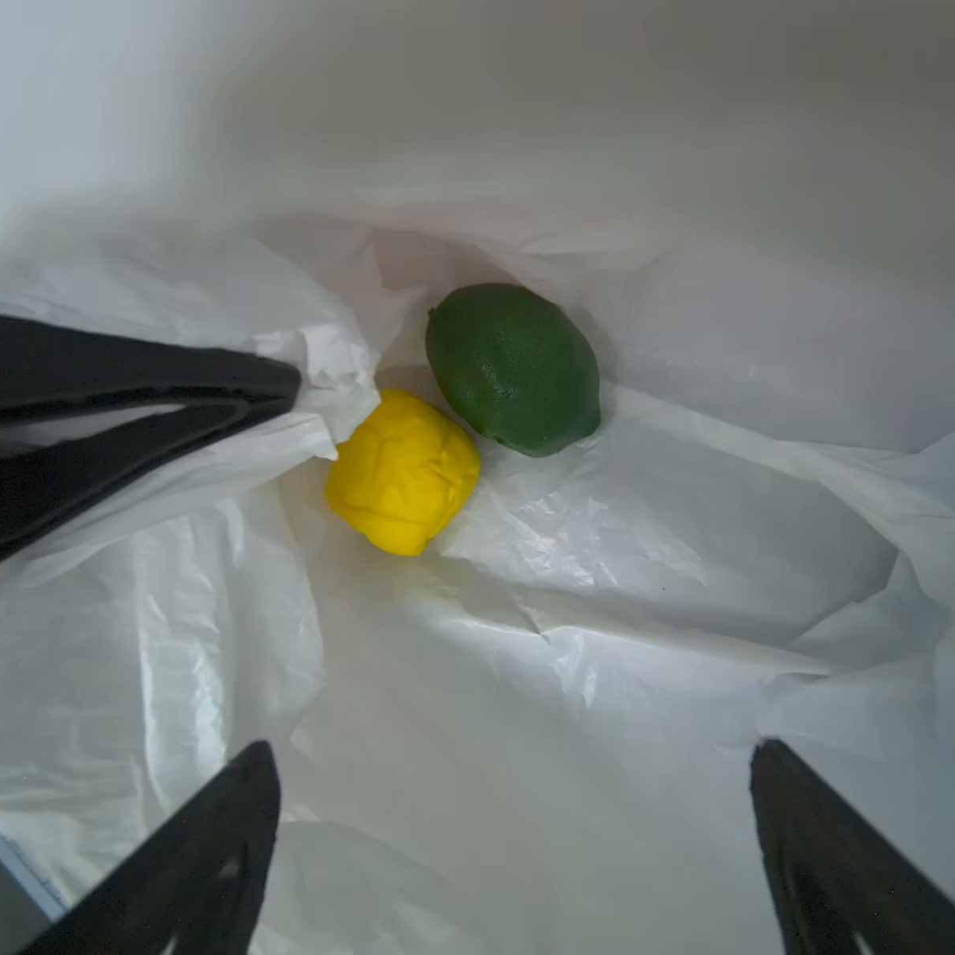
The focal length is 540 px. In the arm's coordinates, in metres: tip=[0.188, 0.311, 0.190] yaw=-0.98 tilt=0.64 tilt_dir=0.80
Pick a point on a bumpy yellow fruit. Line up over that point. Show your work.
Bumpy yellow fruit: pixel (401, 482)
Spot straight below the gripper: (574, 639)
Offset right in the image ≈ -0.072 m
Offset up in the image ≈ 0.067 m
Image right, in the arm's axes = (cos(yaw), sin(yaw)) = (cos(-0.98), sin(-0.98)) = (0.557, -0.830)
Image up, in the arm's axes = (-sin(yaw), cos(yaw)) = (0.830, 0.557)
Move = offset right * image right + offset up * image up = -0.072 * (0.557, -0.830) + 0.067 * (0.830, 0.557) = (0.016, 0.097) m
Goal = tip + move = (0.188, 0.311) + (0.016, 0.097) = (0.204, 0.408) m
Distance to move = sqrt(0.016^2 + 0.097^2) = 0.098 m
Already lined up (within 0.02 m)? 0.098 >= 0.02, so no
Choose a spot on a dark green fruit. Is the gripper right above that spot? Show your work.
Dark green fruit: pixel (512, 360)
Spot straight below the gripper: (574, 639)
Offset right in the image ≈ -0.021 m
Offset up in the image ≈ 0.113 m
Image right, in the arm's axes = (cos(yaw), sin(yaw)) = (cos(-0.98), sin(-0.98)) = (0.557, -0.830)
Image up, in the arm's axes = (-sin(yaw), cos(yaw)) = (0.830, 0.557)
Move = offset right * image right + offset up * image up = -0.021 * (0.557, -0.830) + 0.113 * (0.830, 0.557) = (0.082, 0.080) m
Goal = tip + move = (0.188, 0.311) + (0.082, 0.080) = (0.270, 0.391) m
Distance to move = sqrt(0.082^2 + 0.080^2) = 0.115 m
Lined up (within 0.02 m)? 0.115 >= 0.02, so no
